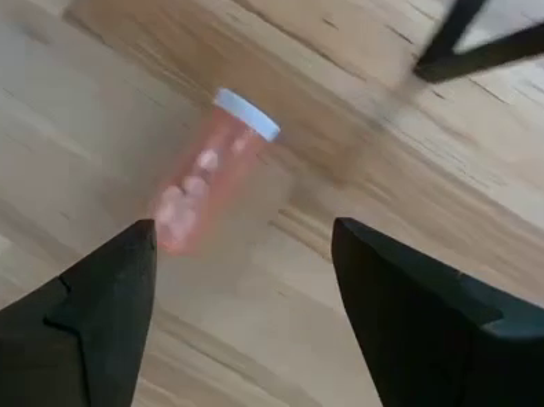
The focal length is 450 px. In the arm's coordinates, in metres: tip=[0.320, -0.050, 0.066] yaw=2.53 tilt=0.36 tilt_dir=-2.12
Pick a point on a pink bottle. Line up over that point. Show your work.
Pink bottle: pixel (208, 173)
Going straight down, the gripper lands at: (239, 203)
Offset right in the picture ≈ -0.013 m
Offset up in the picture ≈ 0.012 m
Picture right, in the arm's axes = (cos(yaw), sin(yaw)) = (cos(2.53), sin(2.53)) = (-0.819, 0.574)
Picture up, in the arm's axes = (-sin(yaw), cos(yaw)) = (-0.574, -0.819)
Move = offset right × picture right + offset up × picture up = -0.013 × (-0.819, 0.574) + 0.012 × (-0.574, -0.819) = (0.004, -0.017) m
New position = tip + move = (0.320, -0.050) + (0.004, -0.017) = (0.324, -0.067) m
Distance to move = √(0.004² + (-0.017)²) = 0.017 m
Already lined up (within 0.02 m)? 0.017 < 0.02, so yes
